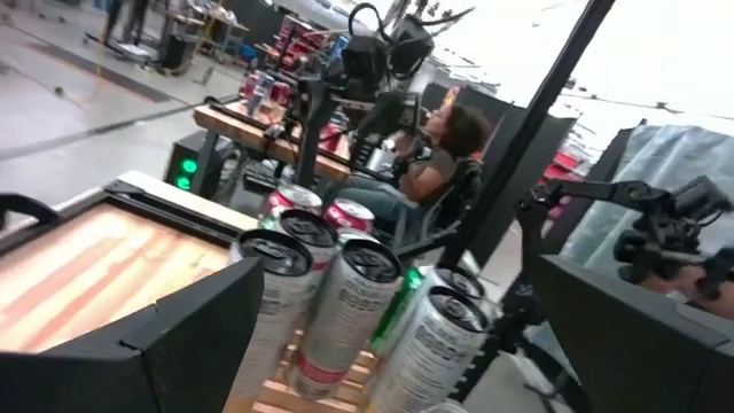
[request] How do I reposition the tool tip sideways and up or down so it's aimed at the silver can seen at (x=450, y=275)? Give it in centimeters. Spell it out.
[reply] Right: six centimetres, down: twelve centimetres
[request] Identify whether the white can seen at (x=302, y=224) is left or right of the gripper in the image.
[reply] Left
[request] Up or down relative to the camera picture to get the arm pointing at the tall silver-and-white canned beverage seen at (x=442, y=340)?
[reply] Down
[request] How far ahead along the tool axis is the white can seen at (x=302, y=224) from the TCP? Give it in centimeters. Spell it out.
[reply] Nineteen centimetres
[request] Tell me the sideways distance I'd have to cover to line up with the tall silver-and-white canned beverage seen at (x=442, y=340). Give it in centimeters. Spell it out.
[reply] Right: four centimetres
